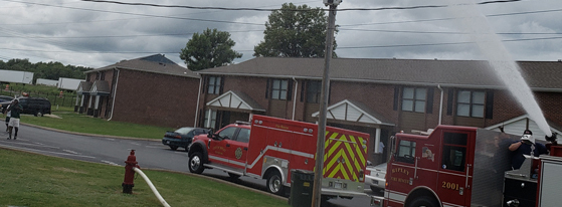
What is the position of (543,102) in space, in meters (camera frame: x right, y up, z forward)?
(14.21, 0.03, 25.97)

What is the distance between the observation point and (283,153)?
1441cm

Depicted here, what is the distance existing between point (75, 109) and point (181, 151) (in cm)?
3825

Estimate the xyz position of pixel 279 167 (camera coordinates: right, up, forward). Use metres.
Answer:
(-0.03, -1.89, 14.39)

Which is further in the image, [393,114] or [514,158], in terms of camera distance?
[393,114]

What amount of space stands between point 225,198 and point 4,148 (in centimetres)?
773

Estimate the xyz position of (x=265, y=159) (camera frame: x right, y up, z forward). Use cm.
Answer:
(-46, -170, 1483)

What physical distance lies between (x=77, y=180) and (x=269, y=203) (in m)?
4.58

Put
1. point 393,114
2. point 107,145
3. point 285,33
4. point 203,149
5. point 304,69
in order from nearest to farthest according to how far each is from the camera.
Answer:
point 203,149 → point 107,145 → point 393,114 → point 304,69 → point 285,33

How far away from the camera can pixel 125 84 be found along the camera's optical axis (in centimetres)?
4884

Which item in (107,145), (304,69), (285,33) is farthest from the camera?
(285,33)

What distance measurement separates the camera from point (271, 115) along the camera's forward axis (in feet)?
127

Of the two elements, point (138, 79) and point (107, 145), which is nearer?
point (107, 145)

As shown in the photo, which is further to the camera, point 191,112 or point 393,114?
point 191,112

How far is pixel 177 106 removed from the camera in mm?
51141

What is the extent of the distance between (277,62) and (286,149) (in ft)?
89.1

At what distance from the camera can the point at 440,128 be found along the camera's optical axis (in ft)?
36.0

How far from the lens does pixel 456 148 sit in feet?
34.5

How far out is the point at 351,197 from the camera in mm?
14257

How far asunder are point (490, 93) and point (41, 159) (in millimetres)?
23537

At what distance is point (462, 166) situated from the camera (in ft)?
33.8

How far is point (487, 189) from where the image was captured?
1019 cm

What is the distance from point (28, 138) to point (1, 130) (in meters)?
3.66
